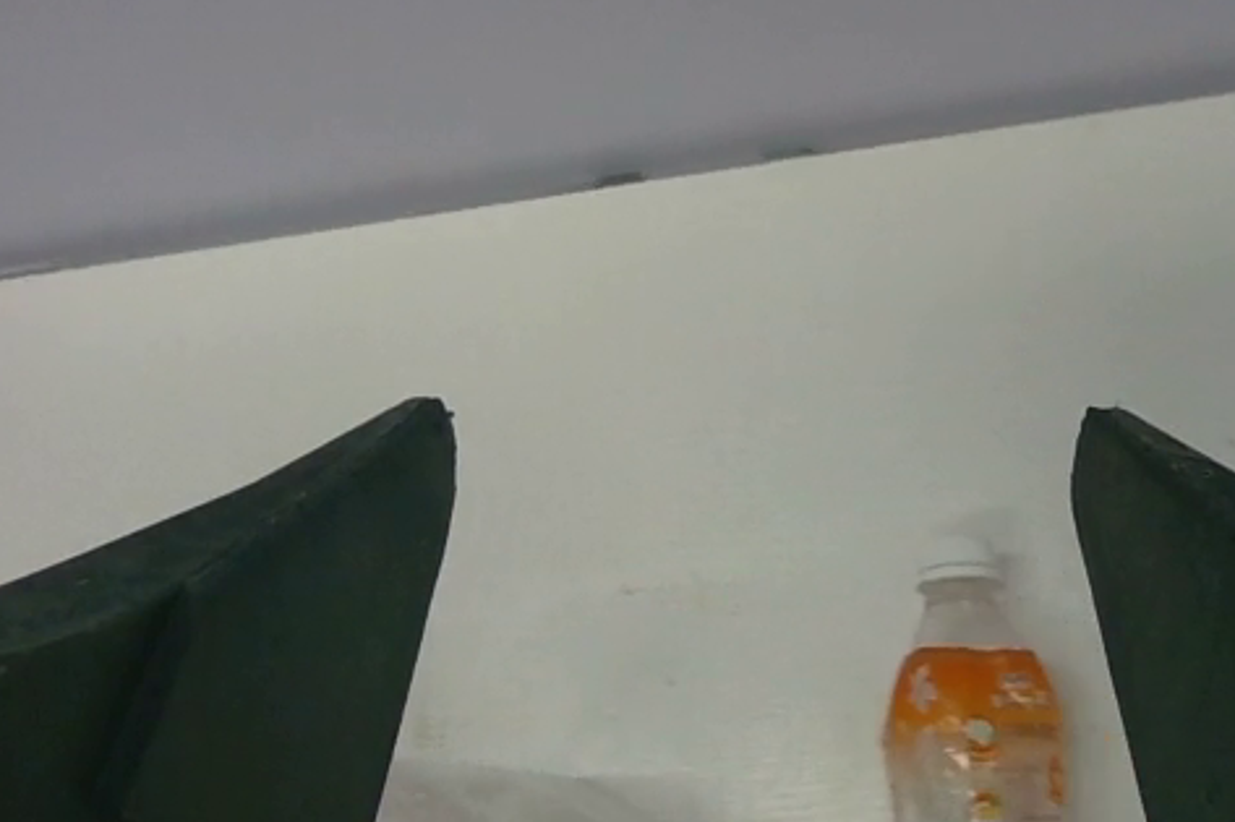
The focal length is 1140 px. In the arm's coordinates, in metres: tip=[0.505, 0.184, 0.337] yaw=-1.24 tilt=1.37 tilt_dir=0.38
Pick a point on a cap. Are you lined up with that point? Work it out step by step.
Cap: at (964, 557)
Where the gripper would land if it went straight down: (957, 704)
Offset right in the picture ≈ 0.005 m
Offset up in the picture ≈ 0.055 m
Picture right, in the arm's axes = (cos(yaw), sin(yaw)) = (cos(-1.24), sin(-1.24)) = (0.325, -0.946)
Picture up, in the arm's axes = (-sin(yaw), cos(yaw)) = (0.946, 0.325)
Move = offset right · picture right + offset up · picture up = 0.005 · (0.325, -0.946) + 0.055 · (0.946, 0.325) = (0.054, 0.013) m
Goal = tip + move = (0.505, 0.184) + (0.054, 0.013) = (0.559, 0.197) m
Distance to move = √(0.054² + 0.013²) = 0.056 m
Lined up (within 0.02 m)? 0.056 ≥ 0.02, so no
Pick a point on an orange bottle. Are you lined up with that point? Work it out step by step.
Orange bottle: at (972, 726)
Where the gripper would land if it went straight down: (957, 704)
Offset right in the picture ≈ 0.005 m
Offset up in the picture ≈ -0.007 m
Picture right, in the arm's axes = (cos(yaw), sin(yaw)) = (cos(-1.24), sin(-1.24)) = (0.325, -0.946)
Picture up, in the arm's axes = (-sin(yaw), cos(yaw)) = (0.946, 0.325)
Move = offset right · picture right + offset up · picture up = 0.005 · (0.325, -0.946) + (-0.007) · (0.946, 0.325) = (-0.005, -0.007) m
Goal = tip + move = (0.505, 0.184) + (-0.005, -0.007) = (0.500, 0.177) m
Distance to move = √((-0.005)² + (-0.007)²) = 0.009 m
Lined up (within 0.02 m)? 0.009 < 0.02, so yes
